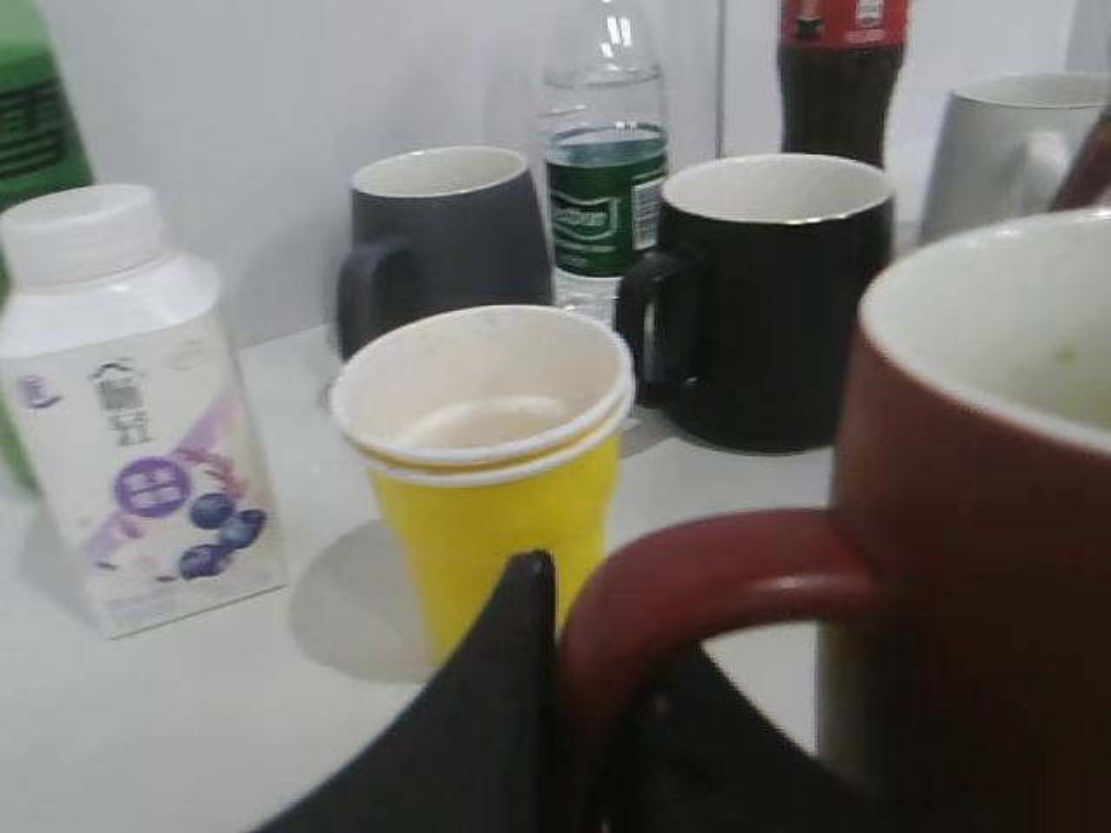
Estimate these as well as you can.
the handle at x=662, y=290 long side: 5.1 centimeters
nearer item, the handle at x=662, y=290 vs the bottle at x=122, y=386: The bottle
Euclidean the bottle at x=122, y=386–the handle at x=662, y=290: 17.1 centimeters
